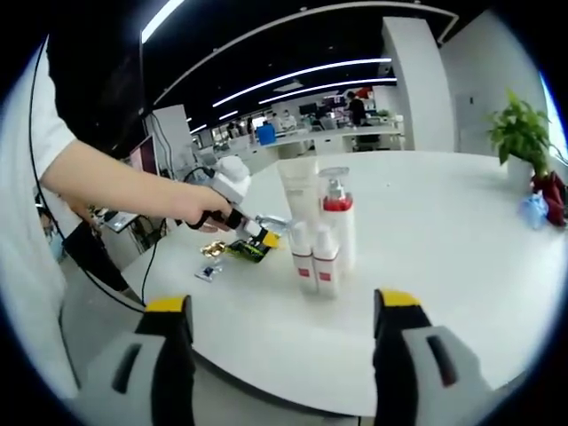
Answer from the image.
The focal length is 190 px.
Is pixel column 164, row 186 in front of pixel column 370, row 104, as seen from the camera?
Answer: Yes
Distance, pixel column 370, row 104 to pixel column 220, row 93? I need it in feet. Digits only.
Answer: 13.8
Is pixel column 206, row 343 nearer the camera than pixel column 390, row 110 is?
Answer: Yes
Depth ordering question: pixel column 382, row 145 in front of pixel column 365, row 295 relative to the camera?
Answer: No
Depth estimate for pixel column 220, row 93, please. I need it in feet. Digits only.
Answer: 13.5
